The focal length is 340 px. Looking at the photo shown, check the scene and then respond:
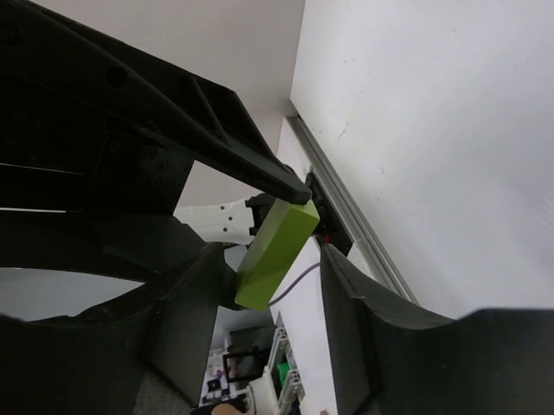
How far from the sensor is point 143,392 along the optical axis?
2.73 inches

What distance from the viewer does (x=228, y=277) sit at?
0.496 ft

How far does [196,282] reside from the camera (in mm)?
102

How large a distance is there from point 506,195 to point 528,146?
43 millimetres

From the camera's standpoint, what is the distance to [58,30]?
4.27 inches

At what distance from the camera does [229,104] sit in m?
0.17

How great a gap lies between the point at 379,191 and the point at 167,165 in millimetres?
338

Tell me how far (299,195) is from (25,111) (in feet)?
0.36

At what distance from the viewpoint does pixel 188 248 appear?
0.17 m

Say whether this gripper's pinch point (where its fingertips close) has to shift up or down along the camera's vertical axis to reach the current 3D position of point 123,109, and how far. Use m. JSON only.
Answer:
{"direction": "up", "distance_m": 0.053}

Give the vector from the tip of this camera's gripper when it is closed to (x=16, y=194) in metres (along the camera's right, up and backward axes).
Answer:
(-0.117, 0.024, -0.005)

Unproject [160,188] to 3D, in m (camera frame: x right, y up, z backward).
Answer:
(-0.067, 0.009, -0.183)

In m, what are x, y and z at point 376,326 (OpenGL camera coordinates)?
(0.016, -0.022, -0.060)

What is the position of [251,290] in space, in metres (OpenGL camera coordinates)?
(-0.014, -0.036, -0.144)

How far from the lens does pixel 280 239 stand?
5.31 inches

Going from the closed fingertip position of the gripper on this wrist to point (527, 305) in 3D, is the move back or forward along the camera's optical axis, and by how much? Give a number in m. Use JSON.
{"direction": "forward", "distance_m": 0.118}

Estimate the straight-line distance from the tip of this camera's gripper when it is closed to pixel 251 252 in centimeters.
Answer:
1.2

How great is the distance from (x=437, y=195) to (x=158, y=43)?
1.847ft

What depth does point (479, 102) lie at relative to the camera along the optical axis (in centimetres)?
29.7

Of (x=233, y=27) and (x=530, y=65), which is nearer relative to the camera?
(x=530, y=65)

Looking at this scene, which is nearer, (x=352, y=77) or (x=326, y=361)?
(x=352, y=77)

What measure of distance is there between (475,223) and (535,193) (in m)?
0.06

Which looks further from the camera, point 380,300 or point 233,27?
point 233,27

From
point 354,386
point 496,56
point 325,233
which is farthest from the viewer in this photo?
point 325,233

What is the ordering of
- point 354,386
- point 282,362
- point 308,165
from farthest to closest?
point 282,362 → point 308,165 → point 354,386

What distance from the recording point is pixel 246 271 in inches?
5.90

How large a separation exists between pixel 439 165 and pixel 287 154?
1.529 ft
